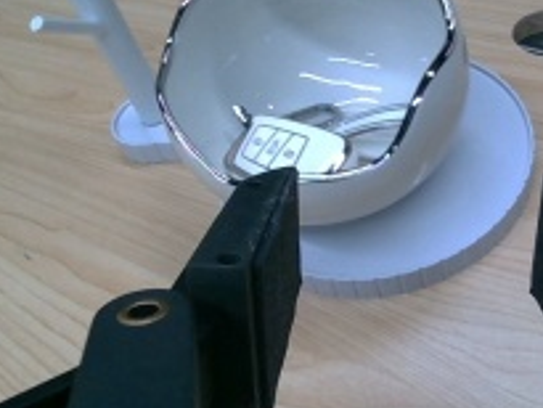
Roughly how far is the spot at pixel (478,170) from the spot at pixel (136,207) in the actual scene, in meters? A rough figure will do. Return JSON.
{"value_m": 0.19}
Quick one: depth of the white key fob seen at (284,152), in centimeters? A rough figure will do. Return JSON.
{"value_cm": 26}
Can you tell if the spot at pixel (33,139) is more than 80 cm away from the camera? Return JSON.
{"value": false}
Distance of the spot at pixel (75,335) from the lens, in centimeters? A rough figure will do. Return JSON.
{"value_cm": 30}
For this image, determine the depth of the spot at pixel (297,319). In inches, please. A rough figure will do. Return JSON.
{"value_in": 11}
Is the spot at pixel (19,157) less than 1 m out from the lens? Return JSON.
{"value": true}
